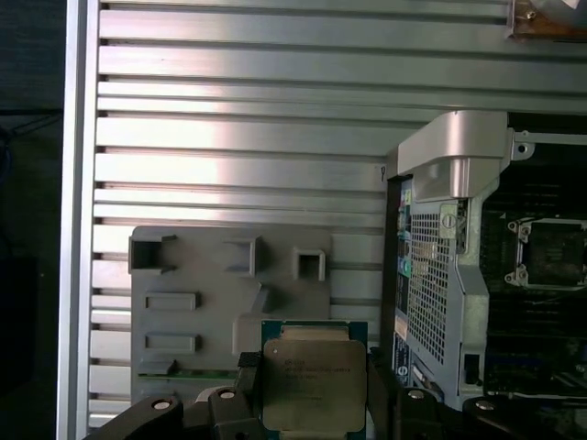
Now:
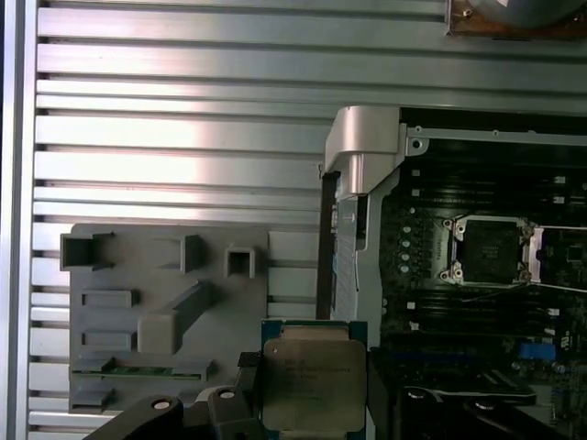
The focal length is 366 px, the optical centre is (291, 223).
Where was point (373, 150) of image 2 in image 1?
[480, 155]
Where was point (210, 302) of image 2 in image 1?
[274, 304]
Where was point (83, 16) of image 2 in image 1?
[144, 18]
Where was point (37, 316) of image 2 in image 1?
[96, 319]
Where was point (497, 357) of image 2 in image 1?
[561, 358]
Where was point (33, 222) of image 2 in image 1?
[93, 224]
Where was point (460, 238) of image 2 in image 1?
[525, 241]
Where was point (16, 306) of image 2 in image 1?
[77, 308]
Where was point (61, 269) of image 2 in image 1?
[129, 271]
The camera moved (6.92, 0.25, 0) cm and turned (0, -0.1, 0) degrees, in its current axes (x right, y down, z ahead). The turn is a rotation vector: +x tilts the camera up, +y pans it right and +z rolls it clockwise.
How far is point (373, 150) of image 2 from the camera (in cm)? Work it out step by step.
Same point in image 1: (480, 155)
Lens distortion: small
Corrected for the turn = (480, 155) rotated by (0, 0.1, 0) degrees = (481, 155)
Parallax in x = 481 − 373 = 108 px
Pixels from centre = 481 − 291 = 190 px
Depth = (focal length × move right − pixels from centre × move ahead) / parallax = (366 × 6.92 − 190 × 0) / 108 = (2532.72 − 0) / 108 = 2532.72 / 108 = 23.5 cm
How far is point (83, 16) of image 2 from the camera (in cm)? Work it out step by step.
Same point in image 1: (144, 18)
Lens distortion: small
Corrected for the turn = (144, 18) rotated by (0, 0.1, 0) degrees = (145, 18)
Parallax in x = 145 − 83 = 62 px
Pixels from centre = 145 − 291 = -146 px
Depth = (focal length × move right − pixels from centre × move ahead) / parallax = (366 × 6.92 − (-146) × 0) / 62 = (2532.72 − 0) / 62 = 2532.72 / 62 = 40.9 cm
